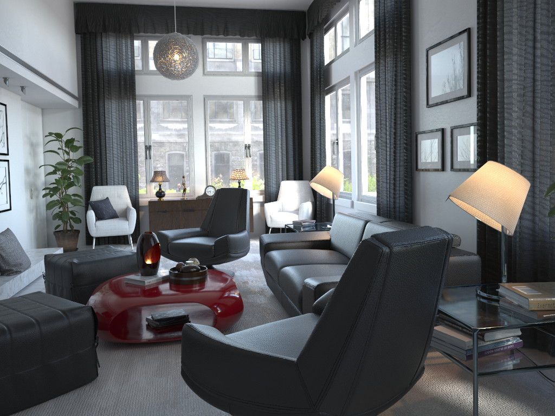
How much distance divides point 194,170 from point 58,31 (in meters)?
2.48

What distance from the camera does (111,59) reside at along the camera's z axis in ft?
21.5

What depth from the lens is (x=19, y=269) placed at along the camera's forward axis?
13.6ft

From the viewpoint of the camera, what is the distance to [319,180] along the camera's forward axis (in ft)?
15.0

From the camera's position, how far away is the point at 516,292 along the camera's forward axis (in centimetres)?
196

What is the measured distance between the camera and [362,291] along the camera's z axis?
1.33 m

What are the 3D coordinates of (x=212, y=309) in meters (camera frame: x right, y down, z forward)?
(-0.37, 0.69, 2.75)

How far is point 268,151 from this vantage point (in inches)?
277

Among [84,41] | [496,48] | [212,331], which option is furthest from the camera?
[84,41]

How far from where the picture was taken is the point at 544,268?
8.21ft

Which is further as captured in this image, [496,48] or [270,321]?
[270,321]

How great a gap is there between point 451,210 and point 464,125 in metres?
0.64

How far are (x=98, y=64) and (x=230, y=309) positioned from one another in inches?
193

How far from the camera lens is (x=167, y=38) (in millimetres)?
5195

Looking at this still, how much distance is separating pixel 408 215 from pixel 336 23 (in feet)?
10.3

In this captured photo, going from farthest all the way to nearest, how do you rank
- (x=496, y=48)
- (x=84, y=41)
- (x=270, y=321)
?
(x=84, y=41)
(x=270, y=321)
(x=496, y=48)

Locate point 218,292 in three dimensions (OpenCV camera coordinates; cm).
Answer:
(-35, 62, 287)

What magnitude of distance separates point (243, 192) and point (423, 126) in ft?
6.05

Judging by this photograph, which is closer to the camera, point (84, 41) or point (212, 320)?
point (212, 320)

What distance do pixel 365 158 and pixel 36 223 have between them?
4.23m

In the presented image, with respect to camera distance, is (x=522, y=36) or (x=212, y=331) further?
(x=522, y=36)

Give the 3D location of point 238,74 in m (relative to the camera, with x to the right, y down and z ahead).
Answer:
(-0.57, -1.67, 7.00)

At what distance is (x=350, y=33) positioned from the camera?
5.56 m
